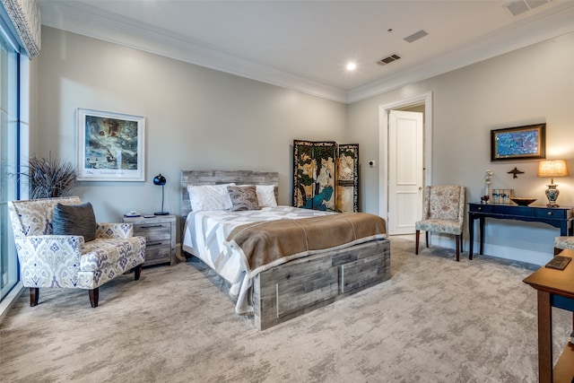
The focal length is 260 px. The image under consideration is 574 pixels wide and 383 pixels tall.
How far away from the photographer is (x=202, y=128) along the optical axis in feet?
13.4

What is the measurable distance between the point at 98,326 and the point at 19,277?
1487 mm

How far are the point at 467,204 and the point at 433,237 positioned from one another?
82cm

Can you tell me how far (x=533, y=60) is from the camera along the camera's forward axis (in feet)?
11.4

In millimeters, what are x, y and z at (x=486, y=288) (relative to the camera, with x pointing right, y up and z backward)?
(2042, -991, -2686)

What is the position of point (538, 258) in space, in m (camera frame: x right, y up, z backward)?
(3.27, -0.87, -3.41)

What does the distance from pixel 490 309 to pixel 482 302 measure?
4.9 inches

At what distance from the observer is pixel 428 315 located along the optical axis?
2145mm

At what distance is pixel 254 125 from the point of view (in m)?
4.64

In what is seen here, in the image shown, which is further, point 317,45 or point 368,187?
point 368,187

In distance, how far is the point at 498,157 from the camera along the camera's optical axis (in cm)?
375

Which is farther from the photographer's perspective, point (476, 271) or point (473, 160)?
point (473, 160)

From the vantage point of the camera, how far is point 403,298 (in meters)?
2.46

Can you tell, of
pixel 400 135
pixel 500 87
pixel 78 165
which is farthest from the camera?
pixel 400 135

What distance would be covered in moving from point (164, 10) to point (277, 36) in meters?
1.44

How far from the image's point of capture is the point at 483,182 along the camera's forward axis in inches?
154

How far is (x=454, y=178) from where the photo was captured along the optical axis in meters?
4.24

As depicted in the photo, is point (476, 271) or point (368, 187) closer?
point (476, 271)

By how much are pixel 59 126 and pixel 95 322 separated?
240cm

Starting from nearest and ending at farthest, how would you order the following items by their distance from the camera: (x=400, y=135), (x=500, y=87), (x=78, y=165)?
(x=78, y=165) → (x=500, y=87) → (x=400, y=135)

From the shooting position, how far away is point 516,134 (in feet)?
11.8

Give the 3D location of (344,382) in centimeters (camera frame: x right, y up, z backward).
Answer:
(31, -104, -143)

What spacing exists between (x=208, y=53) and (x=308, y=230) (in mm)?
3336
